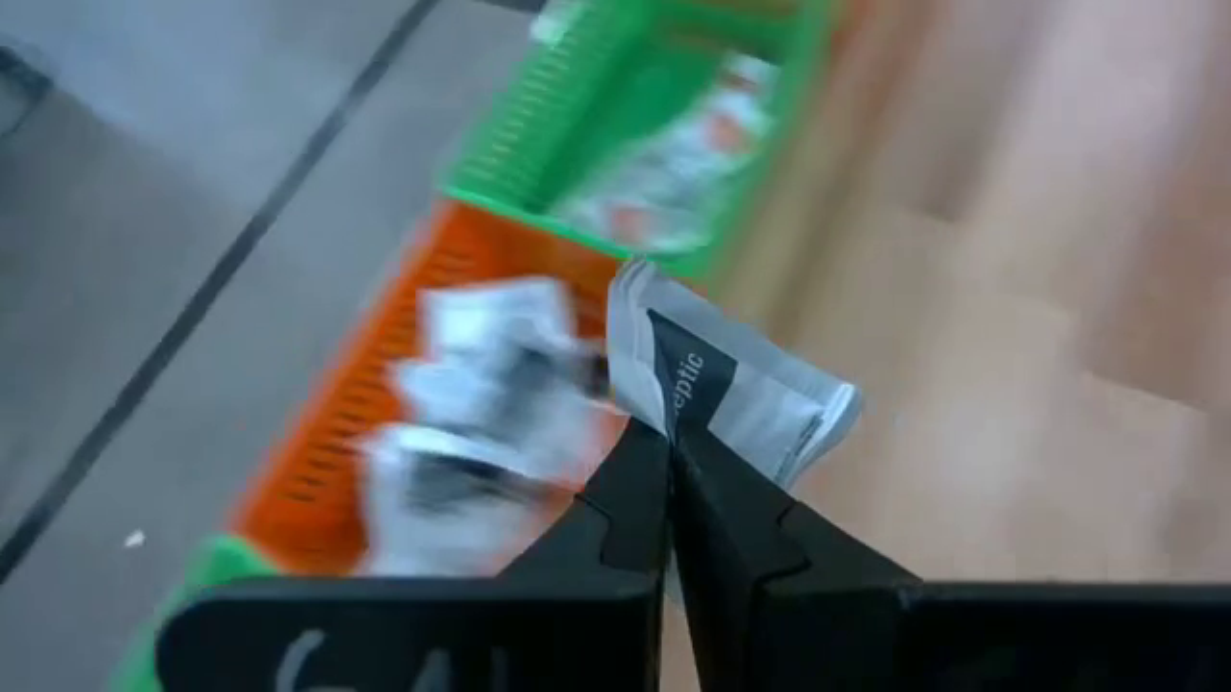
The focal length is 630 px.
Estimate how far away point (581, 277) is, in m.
0.24
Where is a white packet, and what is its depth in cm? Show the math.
Pixel: (703, 373)
Edges: (609, 320), (826, 451)
Apparent span = √((826 − 609)² + (451 − 320)²) = 253 px
True span ≈ 4.5 cm
Depth = focal length × true span ÷ apparent span = 630 × 4.5 ÷ 253 = 11.2 cm
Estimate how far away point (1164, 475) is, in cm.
20.0
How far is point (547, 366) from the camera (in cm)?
21.0
